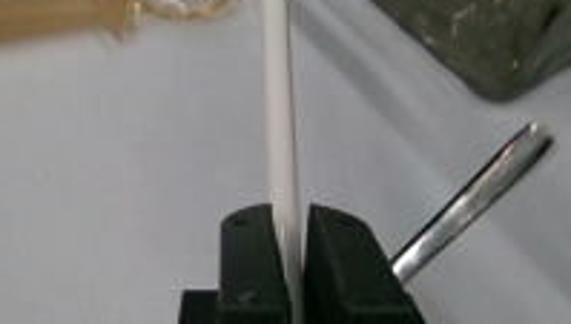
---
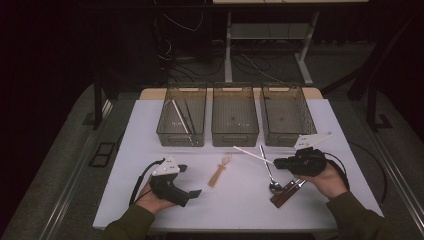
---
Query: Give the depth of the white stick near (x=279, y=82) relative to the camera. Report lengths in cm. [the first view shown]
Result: 11.6
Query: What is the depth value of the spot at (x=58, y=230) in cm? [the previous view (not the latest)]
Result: 19.1
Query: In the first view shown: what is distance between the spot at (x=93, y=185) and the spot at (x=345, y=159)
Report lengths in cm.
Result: 8.2
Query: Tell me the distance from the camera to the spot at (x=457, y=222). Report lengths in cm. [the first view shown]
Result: 18.8
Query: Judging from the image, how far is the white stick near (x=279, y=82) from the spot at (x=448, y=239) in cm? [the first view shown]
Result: 9.2
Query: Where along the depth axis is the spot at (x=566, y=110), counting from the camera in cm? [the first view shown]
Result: 21.0
